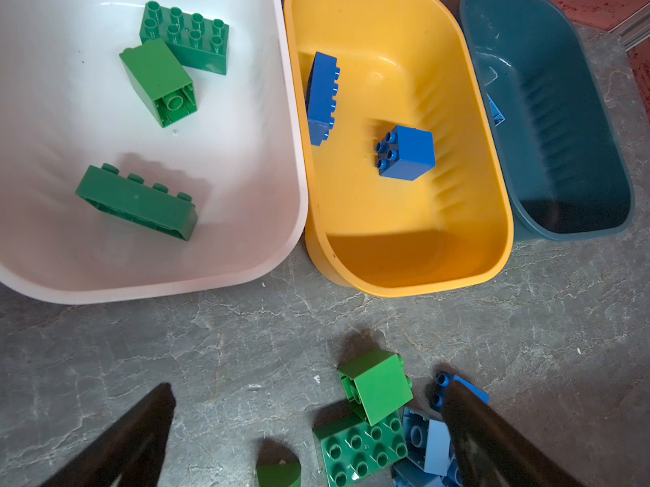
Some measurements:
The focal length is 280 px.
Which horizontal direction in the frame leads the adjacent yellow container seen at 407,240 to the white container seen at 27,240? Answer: left
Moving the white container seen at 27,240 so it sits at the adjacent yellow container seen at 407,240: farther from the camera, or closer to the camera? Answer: farther
